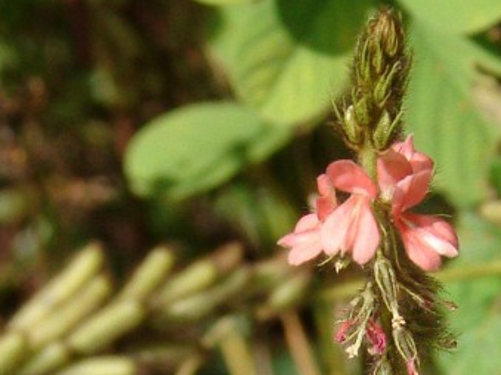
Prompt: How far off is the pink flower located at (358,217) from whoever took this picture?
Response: Roughly 25.2 cm from the viewpoint.

